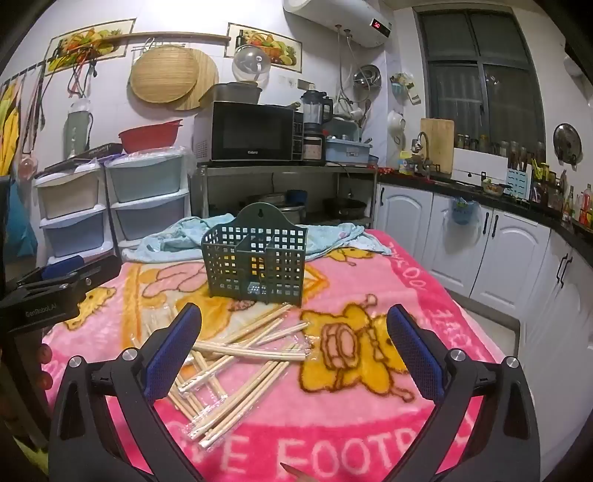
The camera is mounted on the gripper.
Camera distance of the pink cartoon blanket at (426, 297)? Use mm. Answer: 387 millimetres
Find which of point (327, 314) and point (133, 276) lies farther from the camera. Answer: point (133, 276)
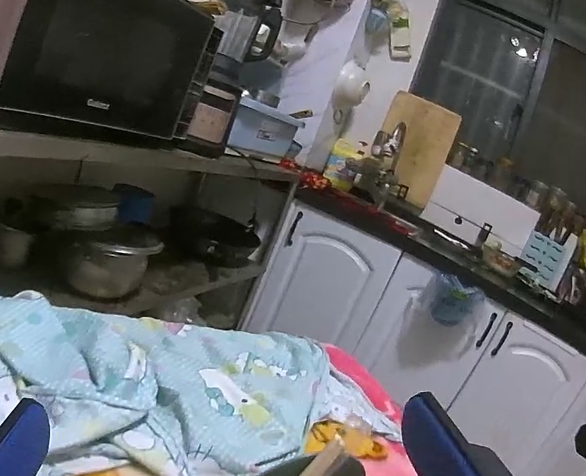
Camera distance of point (456, 73)? Use mm. Answer: 1986 millimetres
Find which of point (86, 39) and point (237, 224) lies farther from the camera. Answer: point (237, 224)
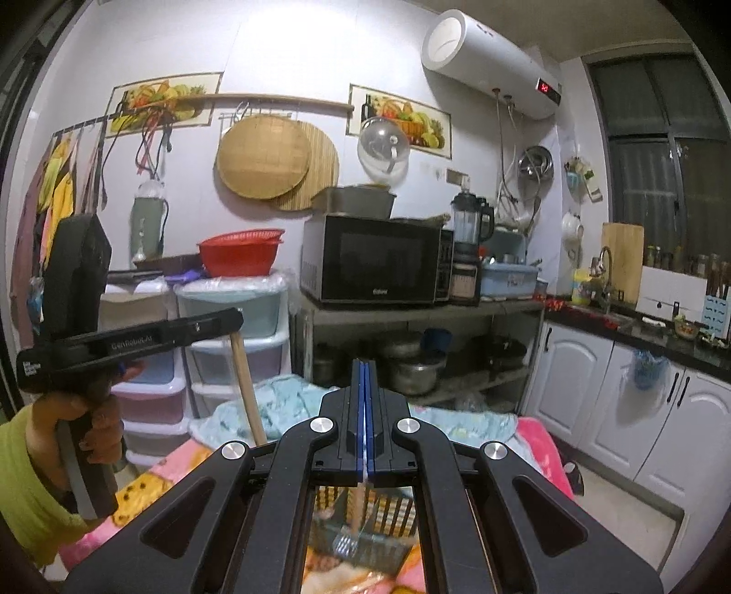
Camera distance of point (543, 434)? Use mm. Answer: 533 millimetres
Find which of the microwave at (374, 260) and point (478, 193) lies farther from the camera. Answer: point (478, 193)
